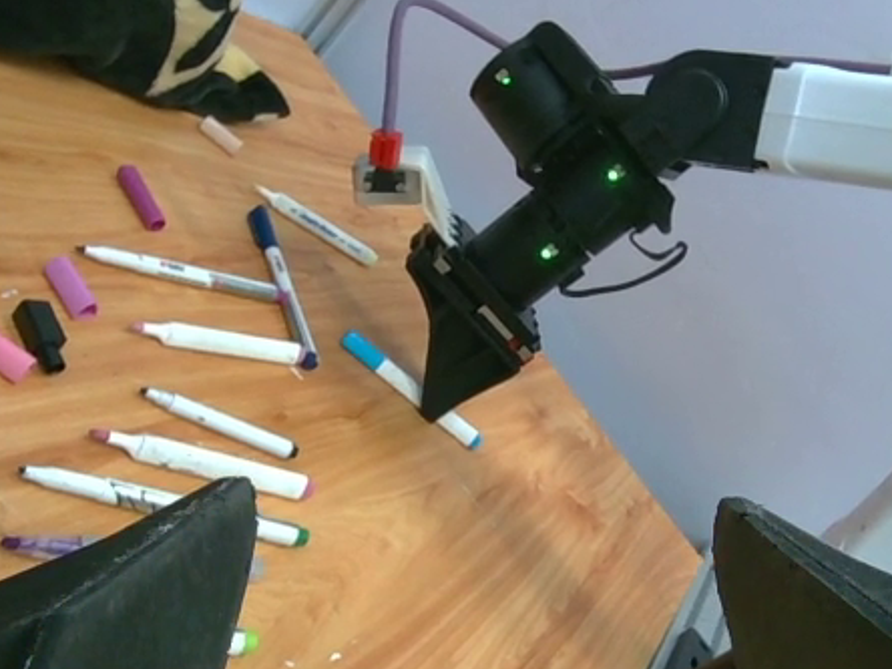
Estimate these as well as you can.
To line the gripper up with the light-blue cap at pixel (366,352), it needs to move 8.4 centimeters to the left.
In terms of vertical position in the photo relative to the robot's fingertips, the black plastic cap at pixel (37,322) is further up.
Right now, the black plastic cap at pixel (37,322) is 27.0 centimeters from the gripper tips.
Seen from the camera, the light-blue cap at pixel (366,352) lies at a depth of 52.6 centimeters.
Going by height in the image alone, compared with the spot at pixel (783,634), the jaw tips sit higher.
